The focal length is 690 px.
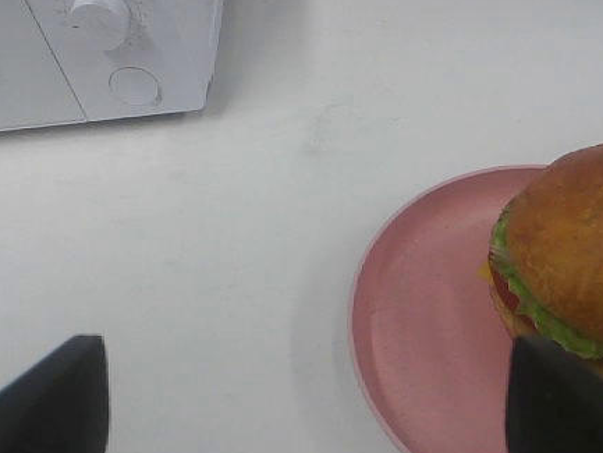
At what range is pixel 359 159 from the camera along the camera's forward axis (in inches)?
19.44

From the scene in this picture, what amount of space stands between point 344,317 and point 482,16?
0.314m

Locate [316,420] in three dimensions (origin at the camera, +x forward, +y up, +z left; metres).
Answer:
(0.374, -0.103, -0.008)

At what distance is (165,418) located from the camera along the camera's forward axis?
15.32 inches

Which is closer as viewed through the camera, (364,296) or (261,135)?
(364,296)

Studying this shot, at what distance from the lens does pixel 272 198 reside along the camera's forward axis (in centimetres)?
48.2

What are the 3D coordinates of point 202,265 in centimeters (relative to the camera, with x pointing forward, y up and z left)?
(45.3, -2.5, 6.4)

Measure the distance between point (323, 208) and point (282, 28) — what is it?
8.62 inches

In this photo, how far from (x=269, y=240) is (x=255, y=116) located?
12.7cm

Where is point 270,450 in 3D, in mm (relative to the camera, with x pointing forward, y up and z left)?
(368, -117, 16)

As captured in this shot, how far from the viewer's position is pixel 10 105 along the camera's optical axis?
527 mm

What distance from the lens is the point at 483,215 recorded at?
43.3 cm

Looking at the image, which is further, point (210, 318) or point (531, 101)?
point (531, 101)

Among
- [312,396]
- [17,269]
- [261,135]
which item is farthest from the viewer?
[261,135]

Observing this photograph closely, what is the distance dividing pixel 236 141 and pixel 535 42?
9.89 inches

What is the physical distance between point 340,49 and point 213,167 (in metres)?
0.160

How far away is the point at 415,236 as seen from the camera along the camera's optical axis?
42.6 cm

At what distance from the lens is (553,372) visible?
103 mm

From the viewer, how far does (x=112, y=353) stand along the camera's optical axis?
0.421 meters

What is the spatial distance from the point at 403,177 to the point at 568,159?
0.471 feet

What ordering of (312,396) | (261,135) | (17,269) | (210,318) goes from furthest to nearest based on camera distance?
(261,135)
(17,269)
(210,318)
(312,396)

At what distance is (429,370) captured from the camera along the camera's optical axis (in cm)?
37.8

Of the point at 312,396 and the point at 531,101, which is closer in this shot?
the point at 312,396
